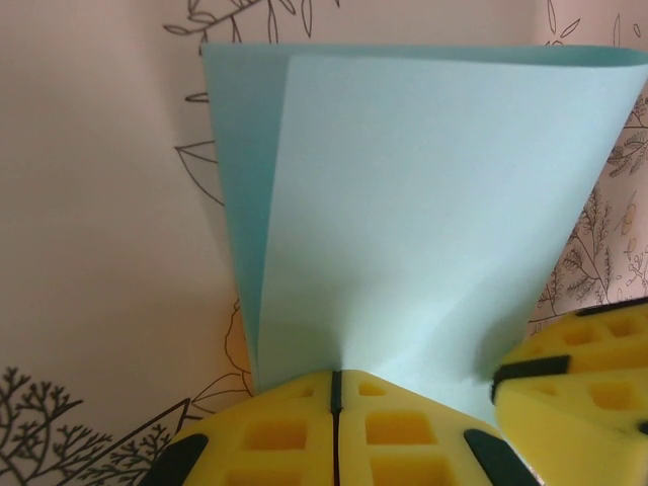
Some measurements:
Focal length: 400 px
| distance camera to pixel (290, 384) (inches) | 3.2 |
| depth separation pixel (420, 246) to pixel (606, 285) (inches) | 3.4 |
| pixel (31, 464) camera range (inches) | 2.4 |
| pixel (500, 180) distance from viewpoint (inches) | 3.9 |
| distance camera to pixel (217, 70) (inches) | 2.4 |
